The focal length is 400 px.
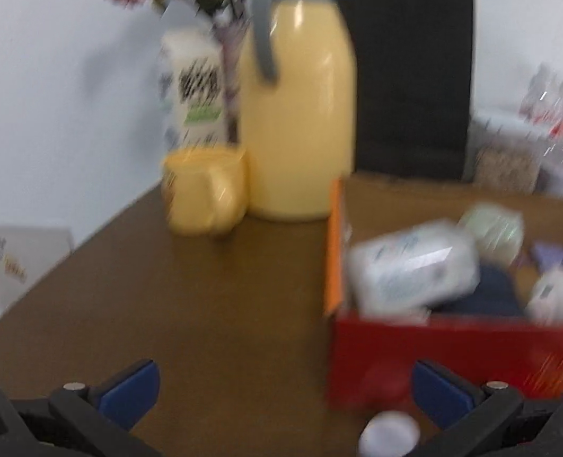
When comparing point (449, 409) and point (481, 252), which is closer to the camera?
point (449, 409)

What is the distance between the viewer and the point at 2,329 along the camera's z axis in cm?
27.0

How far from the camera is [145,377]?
0.386 feet

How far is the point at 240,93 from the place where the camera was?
43.5cm

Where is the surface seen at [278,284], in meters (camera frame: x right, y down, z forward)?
(-0.003, 0.047, 0.332)

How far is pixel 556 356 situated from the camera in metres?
0.166

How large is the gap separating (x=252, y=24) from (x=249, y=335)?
28.4cm

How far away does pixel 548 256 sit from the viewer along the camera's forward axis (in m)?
0.348

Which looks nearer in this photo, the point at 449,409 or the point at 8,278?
the point at 449,409

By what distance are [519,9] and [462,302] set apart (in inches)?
22.22

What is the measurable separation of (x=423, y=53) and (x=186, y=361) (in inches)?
18.80

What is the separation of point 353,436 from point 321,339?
84 mm

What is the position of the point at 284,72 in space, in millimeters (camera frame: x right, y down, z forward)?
(3, -163, 390)

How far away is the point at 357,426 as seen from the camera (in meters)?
0.195

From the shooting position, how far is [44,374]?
22.8 centimetres

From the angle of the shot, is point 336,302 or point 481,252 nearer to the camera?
point 336,302

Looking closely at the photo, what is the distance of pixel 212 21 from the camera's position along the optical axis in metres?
0.512

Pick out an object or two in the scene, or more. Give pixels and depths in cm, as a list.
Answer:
- small white round cap (388, 437): 17.6 cm
- brown wooden worktop (204, 314): 29.5 cm
